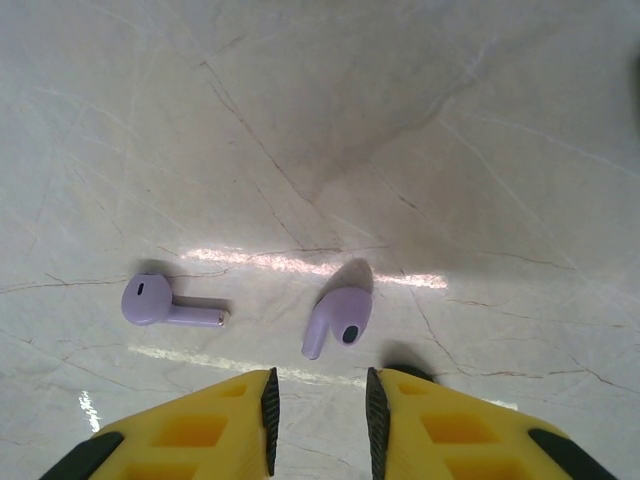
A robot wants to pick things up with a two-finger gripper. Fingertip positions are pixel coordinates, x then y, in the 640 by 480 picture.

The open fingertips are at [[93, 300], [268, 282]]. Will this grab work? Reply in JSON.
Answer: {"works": true}

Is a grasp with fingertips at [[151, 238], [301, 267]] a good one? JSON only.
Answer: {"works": false, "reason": "misses"}

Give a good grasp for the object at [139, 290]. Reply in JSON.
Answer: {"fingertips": [[114, 287], [247, 325]]}

